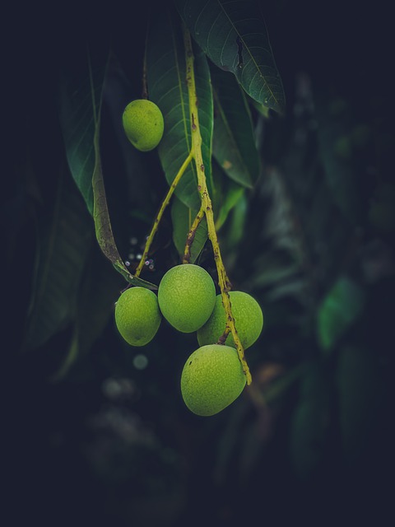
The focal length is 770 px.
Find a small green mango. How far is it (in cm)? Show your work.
Location: (187, 296)
Endpoints: (186, 332), (187, 263)
Size in the image = sqrt((187 - 186)^2 + (332 - 263)^2) = 69 px
Actual size ≈ 5.7 cm
Distance = focal length * actual size / size in the image = 770 * 5.7 / 69 = 63.6 cm
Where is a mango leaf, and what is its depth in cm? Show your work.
Location: (87, 144)
Endpoints: (74, 57), (130, 282)
Size in the image = sqrt((130 - 74)^2 + (282 - 57)^2) = 232 px
Actual size ≈ 25.2 cm
Distance = focal length * actual size / size in the image = 770 * 25.2 / 232 = 83.6 cm
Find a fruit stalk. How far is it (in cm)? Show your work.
Location: (208, 202)
Endpoints: (183, 29), (248, 382)
Size in the image = sqrt((248 - 183)^2 + (382 - 29)^2) = 359 px
Actual size ≈ 30.6 cm
Distance = focal length * actual size / size in the image = 770 * 30.6 / 359 = 65.6 cm
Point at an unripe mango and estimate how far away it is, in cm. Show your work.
Location: (211, 379)
Endpoints: (196, 413), (228, 346)
Size in the image = sqrt((228 - 196)^2 + (413 - 346)^2) = 74 px
Actual size ≈ 6.1 cm
Distance = focal length * actual size / size in the image = 770 * 6.1 / 74 = 63.5 cm
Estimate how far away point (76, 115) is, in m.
0.85
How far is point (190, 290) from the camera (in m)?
0.64
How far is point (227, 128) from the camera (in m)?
0.92
